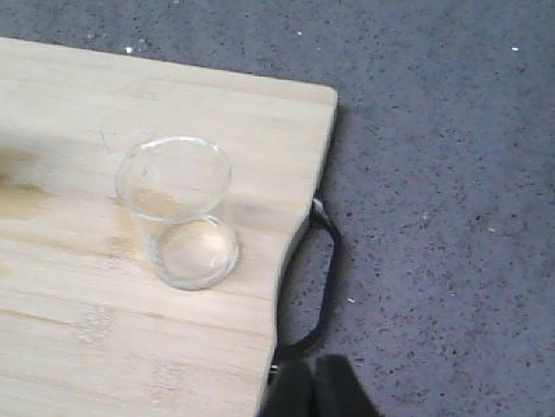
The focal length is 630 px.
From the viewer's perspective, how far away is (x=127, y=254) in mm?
327

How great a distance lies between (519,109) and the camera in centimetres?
41.0

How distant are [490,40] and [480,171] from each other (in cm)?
12.8

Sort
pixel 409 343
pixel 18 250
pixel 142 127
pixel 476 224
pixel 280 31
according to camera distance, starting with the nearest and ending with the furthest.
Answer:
pixel 409 343
pixel 18 250
pixel 476 224
pixel 142 127
pixel 280 31

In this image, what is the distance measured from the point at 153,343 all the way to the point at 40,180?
124 mm

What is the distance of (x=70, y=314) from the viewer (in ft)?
1.006

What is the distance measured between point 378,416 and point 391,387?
0.217m

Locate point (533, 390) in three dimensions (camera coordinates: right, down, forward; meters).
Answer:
(0.122, 0.086, 0.293)

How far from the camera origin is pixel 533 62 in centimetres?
43.8

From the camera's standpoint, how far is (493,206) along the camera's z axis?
36.2 centimetres

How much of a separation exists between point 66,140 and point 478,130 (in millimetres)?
250

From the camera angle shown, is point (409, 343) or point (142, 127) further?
point (142, 127)

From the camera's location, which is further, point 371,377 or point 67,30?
point 67,30

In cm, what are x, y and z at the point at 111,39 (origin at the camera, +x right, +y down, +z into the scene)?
(-11.6, -11.9, 46.3)

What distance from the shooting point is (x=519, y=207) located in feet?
1.182

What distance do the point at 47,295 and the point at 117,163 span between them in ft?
0.287

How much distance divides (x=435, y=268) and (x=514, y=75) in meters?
0.172

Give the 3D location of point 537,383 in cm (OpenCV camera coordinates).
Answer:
(12.5, 8.4, 29.5)

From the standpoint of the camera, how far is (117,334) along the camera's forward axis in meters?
0.299

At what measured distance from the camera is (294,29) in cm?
46.7

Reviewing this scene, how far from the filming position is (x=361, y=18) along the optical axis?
47.3 centimetres

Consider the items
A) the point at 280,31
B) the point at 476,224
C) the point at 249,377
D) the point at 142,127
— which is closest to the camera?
the point at 249,377
